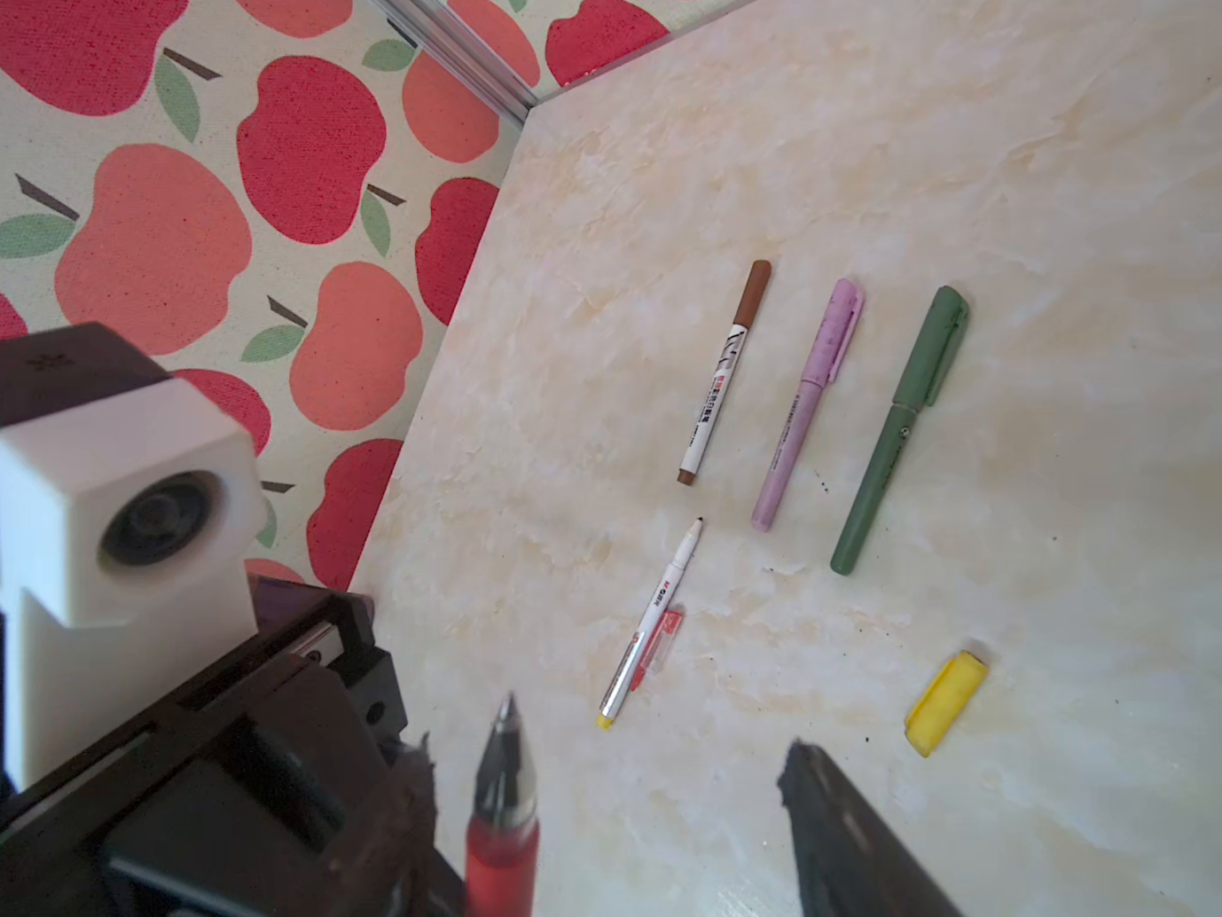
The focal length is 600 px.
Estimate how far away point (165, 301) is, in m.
0.577
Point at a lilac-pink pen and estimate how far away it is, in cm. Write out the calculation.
Position in the image: (834, 337)
Opposite edges: (761, 529), (853, 284)
Span in pixels = sqrt((853 - 761)^2 + (529 - 284)^2) = 262 px
Physical span: about 13.5 cm
Depth = focal length * physical span / span in pixels = 600 * 13.5 / 262 = 30.9 cm
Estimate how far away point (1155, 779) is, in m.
0.198
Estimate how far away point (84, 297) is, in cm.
53.9
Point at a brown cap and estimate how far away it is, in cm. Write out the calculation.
Position in the image: (763, 267)
Opposite edges: (742, 326), (764, 261)
Span in pixels = sqrt((764 - 742)^2 + (326 - 261)^2) = 69 px
Physical span: about 4.2 cm
Depth = focal length * physical span / span in pixels = 600 * 4.2 / 69 = 36.5 cm
